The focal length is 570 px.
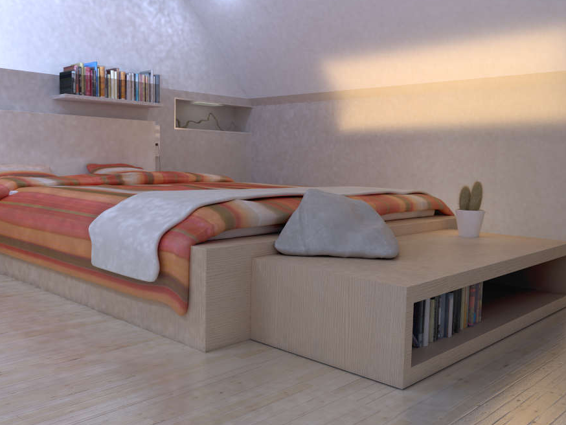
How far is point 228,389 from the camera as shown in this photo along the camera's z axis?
1648 millimetres

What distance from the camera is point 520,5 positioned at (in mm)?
3785

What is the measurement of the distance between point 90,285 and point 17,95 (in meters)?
2.54

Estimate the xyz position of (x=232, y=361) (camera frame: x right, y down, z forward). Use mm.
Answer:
(-167, 488, 1884)

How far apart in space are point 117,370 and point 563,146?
3503 mm

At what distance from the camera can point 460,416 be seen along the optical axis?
1517 mm

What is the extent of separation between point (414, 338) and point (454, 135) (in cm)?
308

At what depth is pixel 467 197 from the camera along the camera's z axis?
9.33 feet

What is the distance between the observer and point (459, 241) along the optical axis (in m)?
2.66

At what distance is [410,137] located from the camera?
488cm

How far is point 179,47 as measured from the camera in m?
5.42

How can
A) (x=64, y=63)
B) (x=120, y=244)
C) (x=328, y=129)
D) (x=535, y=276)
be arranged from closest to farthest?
(x=120, y=244), (x=535, y=276), (x=64, y=63), (x=328, y=129)

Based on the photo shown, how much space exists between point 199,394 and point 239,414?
17 cm

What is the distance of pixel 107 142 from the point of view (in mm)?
4837

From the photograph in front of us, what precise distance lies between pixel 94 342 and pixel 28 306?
0.65m

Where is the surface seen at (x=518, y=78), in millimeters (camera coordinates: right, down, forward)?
(1706, -974, 4200)

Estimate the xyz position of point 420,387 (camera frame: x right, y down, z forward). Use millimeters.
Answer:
(406, 517, 1701)

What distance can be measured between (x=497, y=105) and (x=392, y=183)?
109 centimetres

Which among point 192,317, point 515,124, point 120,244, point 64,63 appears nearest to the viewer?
point 192,317

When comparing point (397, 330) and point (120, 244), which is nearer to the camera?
point (397, 330)

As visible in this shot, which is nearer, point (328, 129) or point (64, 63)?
point (64, 63)

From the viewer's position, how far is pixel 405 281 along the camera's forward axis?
173 cm

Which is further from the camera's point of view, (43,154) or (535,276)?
(43,154)
